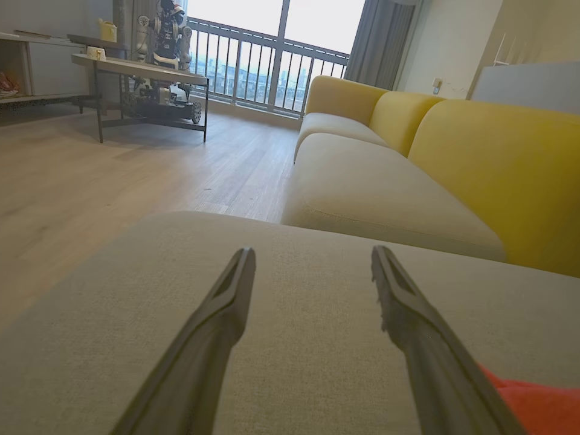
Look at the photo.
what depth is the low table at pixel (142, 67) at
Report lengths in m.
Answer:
about 1.89 m
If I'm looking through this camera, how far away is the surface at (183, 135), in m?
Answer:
about 2.42 m
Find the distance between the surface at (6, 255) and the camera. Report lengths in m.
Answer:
about 0.86 m
